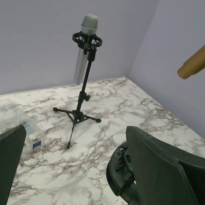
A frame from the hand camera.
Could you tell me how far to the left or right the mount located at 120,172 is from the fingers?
It comes to 0.05 m right.
